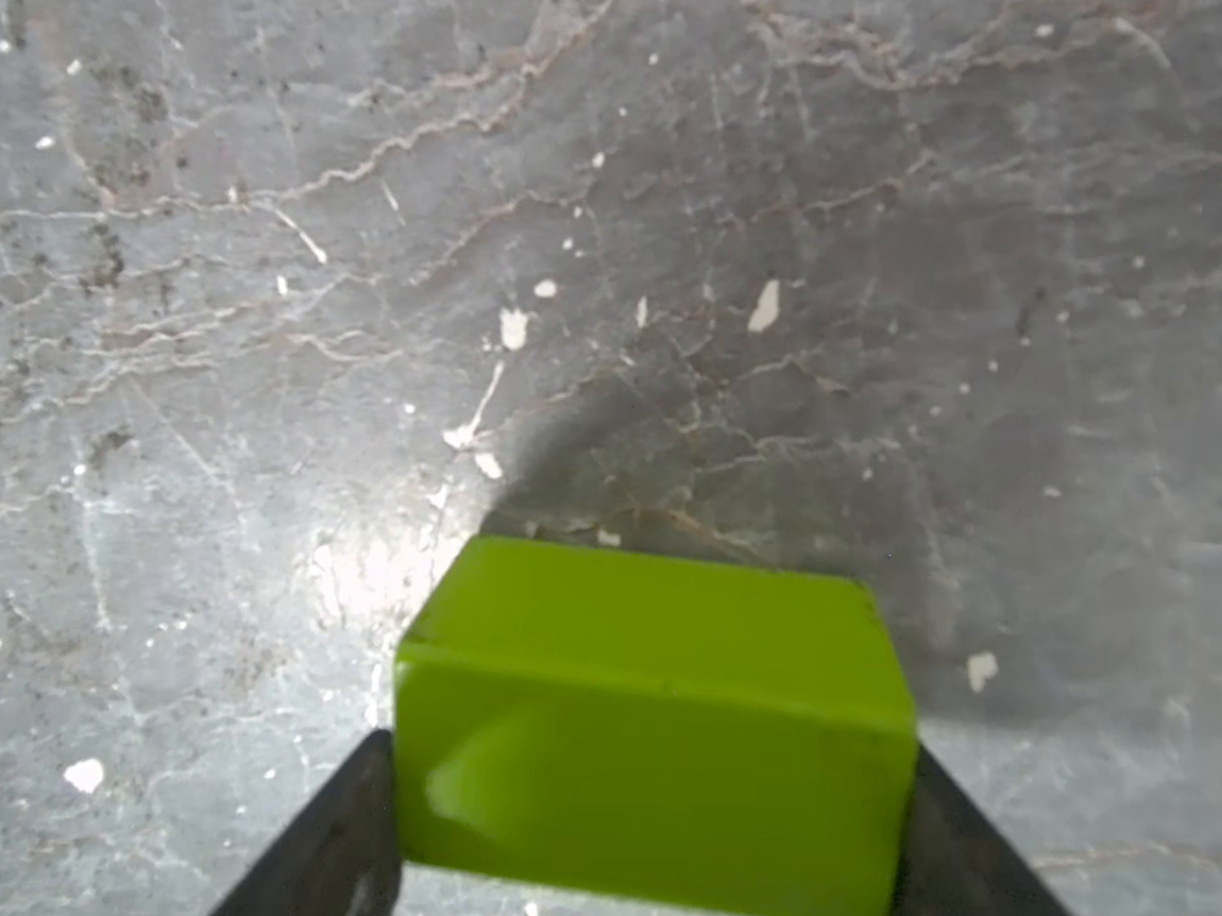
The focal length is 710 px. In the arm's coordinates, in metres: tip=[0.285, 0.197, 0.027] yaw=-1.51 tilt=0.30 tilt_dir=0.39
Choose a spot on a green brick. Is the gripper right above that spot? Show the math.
Green brick: pixel (658, 728)
Where the gripper would land: (657, 762)
Error right in the image ≈ 0.001 m
Error up in the image ≈ 0.013 m
Image right, in the arm's axes = (cos(yaw), sin(yaw)) = (cos(-1.51), sin(-1.51)) = (0.061, -0.998)
Image up, in the arm's axes = (-sin(yaw), cos(yaw)) = (0.998, 0.061)
Move = error right · image right + error up · image up = 0.001 · (0.061, -0.998) + 0.013 · (0.998, 0.061) = (0.013, 0.000) m
New position = tip + move = (0.285, 0.197) + (0.013, 0.000) = (0.298, 0.197) m
Length of the move = √(0.013² + 0.000²) = 0.013 m
Lined up (within 0.02 m)? 0.013 < 0.02, so yes
